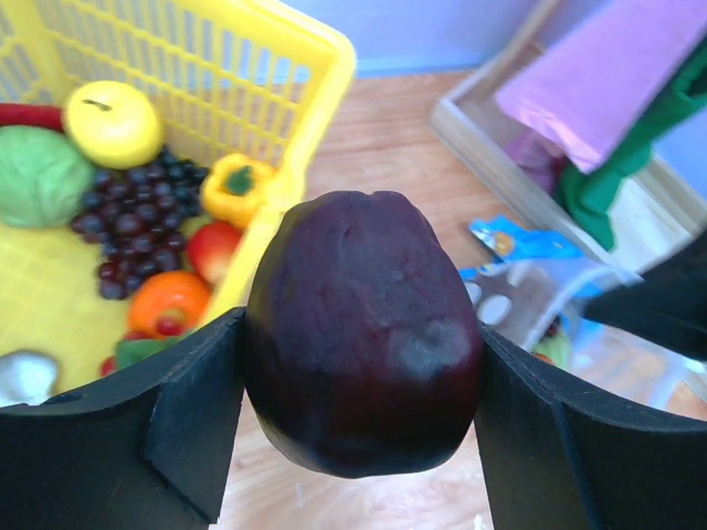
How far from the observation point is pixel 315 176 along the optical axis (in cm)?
54.9

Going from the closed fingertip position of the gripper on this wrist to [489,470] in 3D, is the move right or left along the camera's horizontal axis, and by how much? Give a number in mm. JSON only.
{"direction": "right", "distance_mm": 36}

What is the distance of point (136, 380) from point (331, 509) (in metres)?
0.410

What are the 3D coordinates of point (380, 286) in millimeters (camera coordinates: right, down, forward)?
(5, 4, 109)

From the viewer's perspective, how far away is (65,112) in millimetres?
388

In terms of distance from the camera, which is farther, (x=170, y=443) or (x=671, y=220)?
(x=671, y=220)

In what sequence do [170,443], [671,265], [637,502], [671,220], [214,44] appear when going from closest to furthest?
[637,502]
[170,443]
[671,265]
[214,44]
[671,220]

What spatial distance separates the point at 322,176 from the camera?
0.551 meters

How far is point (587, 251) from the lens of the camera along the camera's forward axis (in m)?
0.561

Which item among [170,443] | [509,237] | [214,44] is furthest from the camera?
[509,237]

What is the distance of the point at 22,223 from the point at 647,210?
817mm

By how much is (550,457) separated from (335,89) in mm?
278

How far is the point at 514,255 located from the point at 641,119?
20.9cm

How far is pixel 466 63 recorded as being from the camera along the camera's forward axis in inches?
26.75

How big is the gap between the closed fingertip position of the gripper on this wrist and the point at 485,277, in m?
0.298

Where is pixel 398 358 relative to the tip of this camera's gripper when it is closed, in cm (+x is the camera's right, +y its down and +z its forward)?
(1.0, 0.3, -4.7)

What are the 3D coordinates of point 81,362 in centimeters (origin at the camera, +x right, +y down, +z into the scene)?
(-27.1, 9.1, 41.4)

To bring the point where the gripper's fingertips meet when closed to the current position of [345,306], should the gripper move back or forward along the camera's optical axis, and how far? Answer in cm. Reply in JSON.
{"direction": "back", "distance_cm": 4.3}

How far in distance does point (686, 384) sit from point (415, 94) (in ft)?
1.836

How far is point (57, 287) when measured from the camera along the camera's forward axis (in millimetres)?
429

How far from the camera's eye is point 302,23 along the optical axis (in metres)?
0.309

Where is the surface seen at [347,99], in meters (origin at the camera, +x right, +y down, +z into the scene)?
(-0.018, -0.236, 0.601)

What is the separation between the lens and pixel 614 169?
43.3 cm

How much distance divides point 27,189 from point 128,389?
39.9cm

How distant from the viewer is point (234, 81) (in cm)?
36.2

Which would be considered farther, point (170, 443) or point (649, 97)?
point (649, 97)

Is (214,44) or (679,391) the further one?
(679,391)
